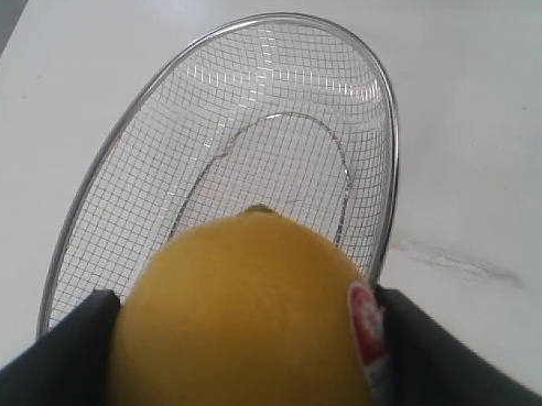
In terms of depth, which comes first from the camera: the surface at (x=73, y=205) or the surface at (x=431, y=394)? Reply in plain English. Pretty sure it's the surface at (x=431, y=394).
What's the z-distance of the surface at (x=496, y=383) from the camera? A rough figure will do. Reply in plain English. The camera is 83 millimeters from the surface at (x=496, y=383).
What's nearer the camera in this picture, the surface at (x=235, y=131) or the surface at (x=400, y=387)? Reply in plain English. The surface at (x=400, y=387) sits closer.
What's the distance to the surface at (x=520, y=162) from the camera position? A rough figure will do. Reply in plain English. Estimated at 344 millimeters.
